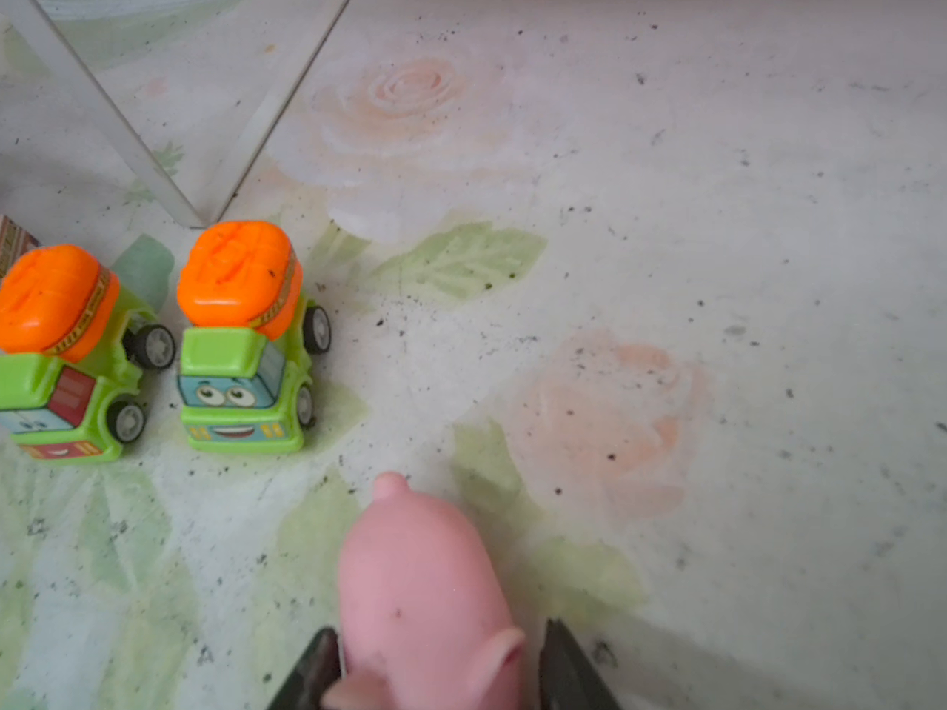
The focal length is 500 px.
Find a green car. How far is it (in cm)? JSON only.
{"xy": [243, 375], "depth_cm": 11.2}
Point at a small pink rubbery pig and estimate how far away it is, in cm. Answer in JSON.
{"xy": [432, 641], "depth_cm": 8.1}
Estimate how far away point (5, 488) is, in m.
0.145
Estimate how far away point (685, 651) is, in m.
0.096
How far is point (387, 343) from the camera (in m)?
0.143
